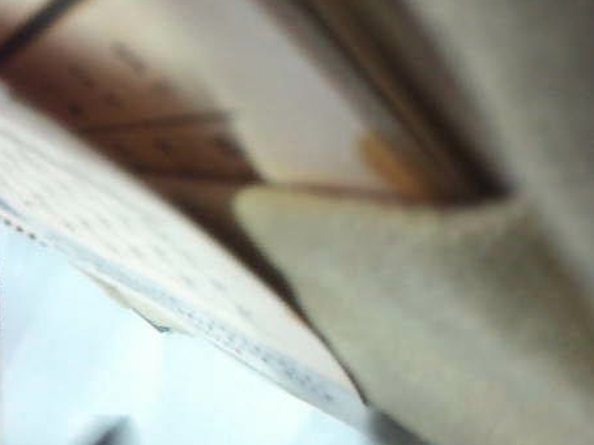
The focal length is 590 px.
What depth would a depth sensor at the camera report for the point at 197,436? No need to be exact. Roughly 17 centimeters.
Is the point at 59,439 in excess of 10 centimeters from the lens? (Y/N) Y
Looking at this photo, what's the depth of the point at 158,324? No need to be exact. The camera is 20 centimeters from the point at 158,324.
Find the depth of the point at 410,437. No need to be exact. 11 centimeters from the camera.
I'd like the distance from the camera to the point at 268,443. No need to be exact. Maybe 15 centimeters.
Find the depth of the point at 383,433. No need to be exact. 12 centimeters from the camera.
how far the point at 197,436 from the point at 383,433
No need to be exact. Looks like 7 centimeters.
